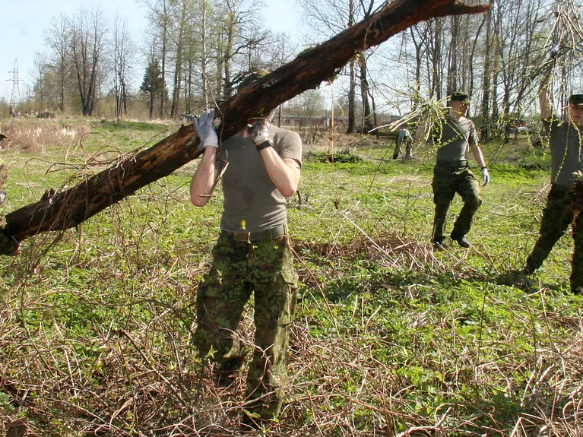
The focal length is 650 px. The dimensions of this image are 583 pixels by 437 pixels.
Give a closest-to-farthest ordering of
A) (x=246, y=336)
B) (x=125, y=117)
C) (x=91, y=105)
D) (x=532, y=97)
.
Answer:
(x=246, y=336) → (x=532, y=97) → (x=125, y=117) → (x=91, y=105)

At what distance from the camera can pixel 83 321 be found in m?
4.88

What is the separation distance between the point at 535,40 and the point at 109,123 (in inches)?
1244

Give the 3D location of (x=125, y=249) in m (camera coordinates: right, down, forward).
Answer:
(-1.15, 0.21, 4.59)

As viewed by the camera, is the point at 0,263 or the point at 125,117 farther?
the point at 125,117

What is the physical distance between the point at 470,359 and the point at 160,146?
218 centimetres

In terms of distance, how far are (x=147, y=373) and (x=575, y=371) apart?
226 cm

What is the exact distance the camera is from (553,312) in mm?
4943

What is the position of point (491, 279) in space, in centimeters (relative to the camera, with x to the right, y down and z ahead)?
(190, 57, 606)

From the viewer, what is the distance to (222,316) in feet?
11.0

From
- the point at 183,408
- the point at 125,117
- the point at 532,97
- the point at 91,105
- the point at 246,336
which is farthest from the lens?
the point at 91,105

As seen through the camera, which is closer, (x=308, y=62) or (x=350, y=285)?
(x=308, y=62)

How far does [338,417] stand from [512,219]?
23.2 ft

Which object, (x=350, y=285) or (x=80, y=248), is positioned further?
(x=350, y=285)

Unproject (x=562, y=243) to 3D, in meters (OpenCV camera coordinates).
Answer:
(3.35, 0.31, 7.84)

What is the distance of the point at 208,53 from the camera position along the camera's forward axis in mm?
38177

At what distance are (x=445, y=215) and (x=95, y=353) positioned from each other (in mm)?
4102

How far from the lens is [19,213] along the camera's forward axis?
13.4 feet

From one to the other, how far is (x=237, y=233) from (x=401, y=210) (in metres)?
7.17

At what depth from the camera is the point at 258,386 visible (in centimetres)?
332

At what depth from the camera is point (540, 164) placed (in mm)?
18138

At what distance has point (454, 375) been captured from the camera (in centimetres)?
368

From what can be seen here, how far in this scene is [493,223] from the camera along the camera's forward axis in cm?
916
